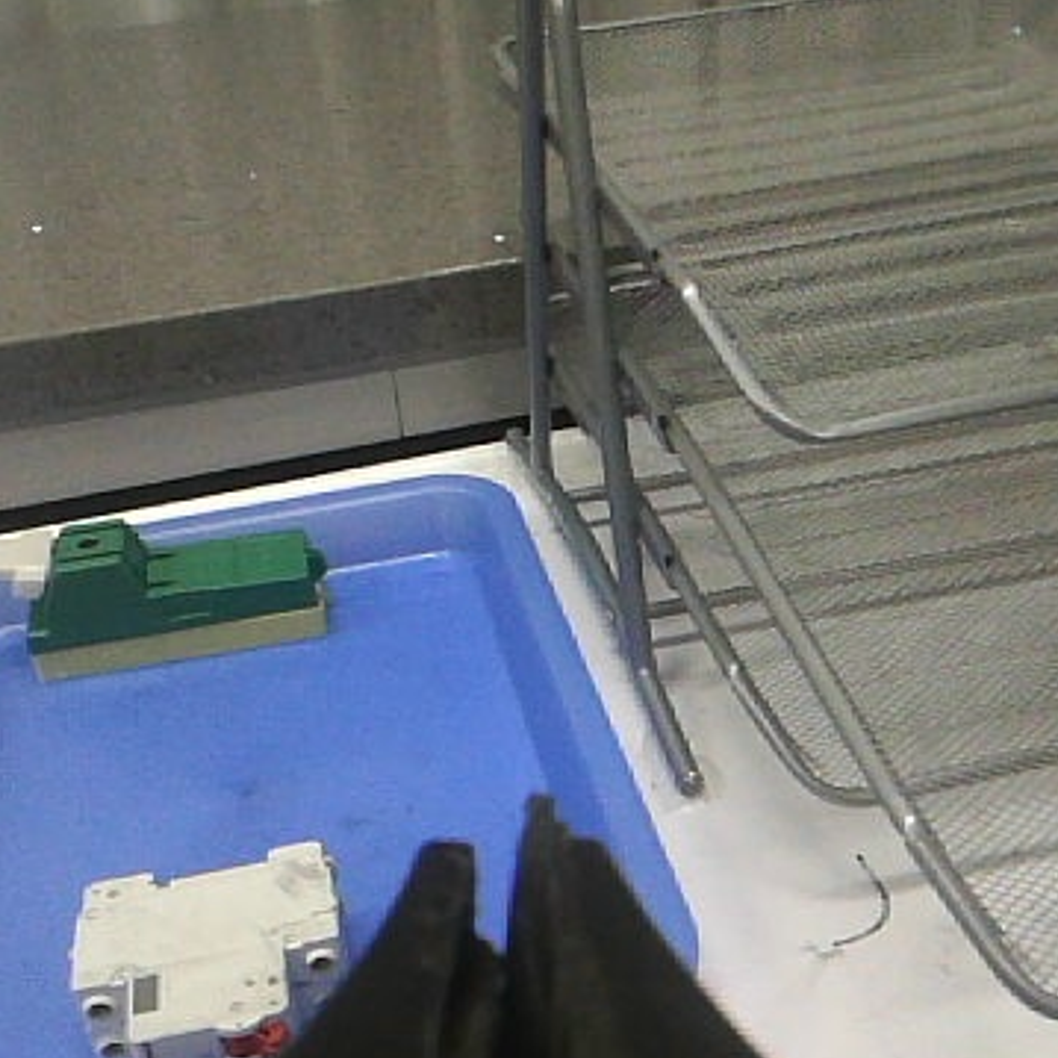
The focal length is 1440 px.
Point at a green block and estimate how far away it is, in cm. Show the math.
Location: (125, 605)
Edges: (33, 605), (323, 572)
Size in pixels = sqrt((323 - 33)**2 + (605 - 572)**2) = 292 px
Real size ~ 11.6 cm
Distance from the camera = focal length * real size / size in pixels = 1440 * 11.6 / 292 = 57.2 cm
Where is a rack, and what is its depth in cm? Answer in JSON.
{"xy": [982, 296], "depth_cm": 47.3}
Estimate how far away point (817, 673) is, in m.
0.37
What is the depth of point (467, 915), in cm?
10.8
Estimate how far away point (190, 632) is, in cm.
59.5
